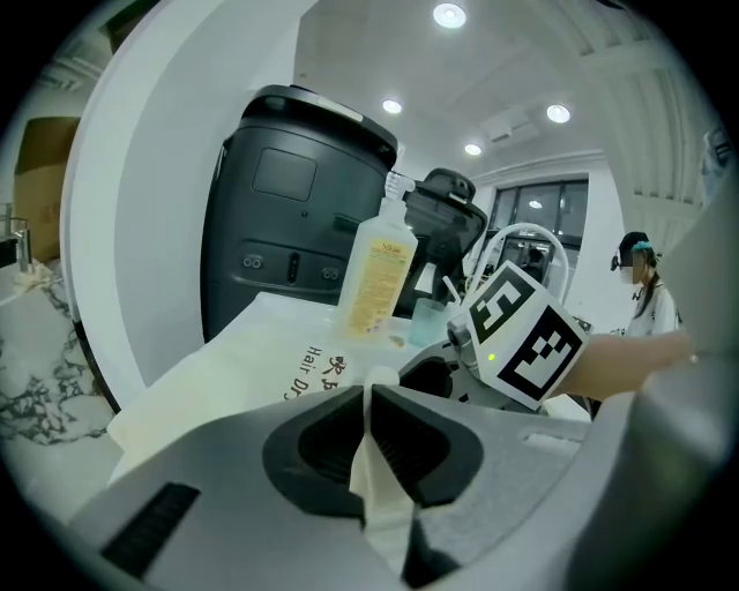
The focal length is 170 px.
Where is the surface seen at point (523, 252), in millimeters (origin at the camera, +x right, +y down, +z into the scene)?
(4348, -1293, 3889)

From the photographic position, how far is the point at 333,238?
504 millimetres

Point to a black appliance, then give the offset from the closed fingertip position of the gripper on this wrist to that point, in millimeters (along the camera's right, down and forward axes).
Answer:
(288, 208), offset (-225, -295, 305)

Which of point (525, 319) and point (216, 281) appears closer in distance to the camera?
point (525, 319)

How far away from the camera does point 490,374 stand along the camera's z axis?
8.7 cm

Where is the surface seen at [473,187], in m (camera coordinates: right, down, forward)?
(0.557, -0.588, 0.755)

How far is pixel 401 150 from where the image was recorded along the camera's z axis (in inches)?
176.40

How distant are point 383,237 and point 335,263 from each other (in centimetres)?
30.8

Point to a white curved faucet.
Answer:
(529,226)

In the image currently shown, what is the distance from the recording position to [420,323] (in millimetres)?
373

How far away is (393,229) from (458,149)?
6425 millimetres

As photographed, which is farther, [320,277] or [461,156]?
[461,156]

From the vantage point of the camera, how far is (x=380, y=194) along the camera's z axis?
0.559m

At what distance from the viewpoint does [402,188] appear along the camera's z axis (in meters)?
0.262

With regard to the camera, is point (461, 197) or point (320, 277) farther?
point (461, 197)

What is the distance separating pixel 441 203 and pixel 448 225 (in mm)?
120

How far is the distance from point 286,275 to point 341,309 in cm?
26.7

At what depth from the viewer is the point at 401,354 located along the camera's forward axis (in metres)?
0.348

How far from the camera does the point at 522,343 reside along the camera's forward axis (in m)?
0.080
